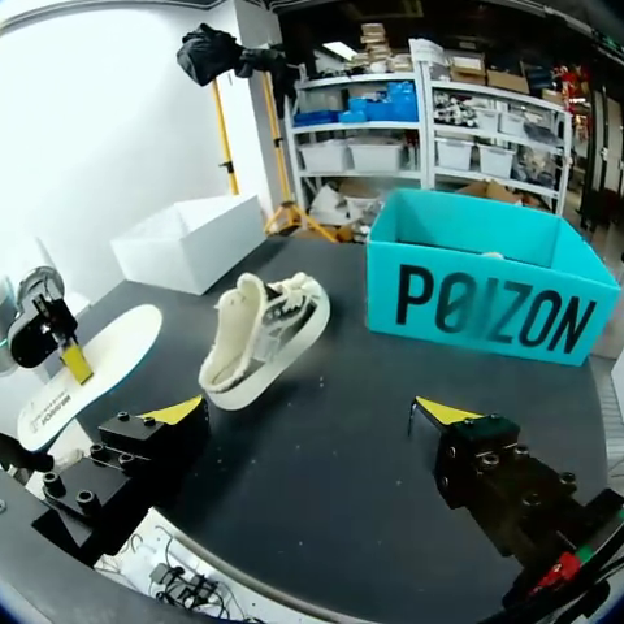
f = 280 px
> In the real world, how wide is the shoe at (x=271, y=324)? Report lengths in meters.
Approx. 0.137 m
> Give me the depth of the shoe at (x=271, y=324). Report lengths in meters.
Approx. 0.355 m
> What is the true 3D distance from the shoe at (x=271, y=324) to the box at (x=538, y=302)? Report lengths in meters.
Approx. 0.363 m
